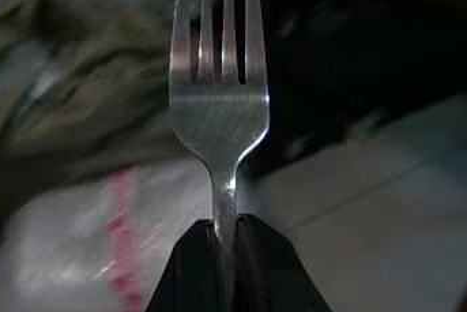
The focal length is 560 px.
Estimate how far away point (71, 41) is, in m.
1.106
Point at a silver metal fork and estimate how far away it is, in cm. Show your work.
Pixel: (218, 111)
Edge pixels: (169, 107), (267, 107)
Apparent size = 267 − 169 = 98 px
True size ≈ 2.1 cm
Distance = focal length × true size / apparent size = 560 × 2.1 / 98 = 12.0 cm
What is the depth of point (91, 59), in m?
1.022
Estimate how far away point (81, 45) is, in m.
1.061
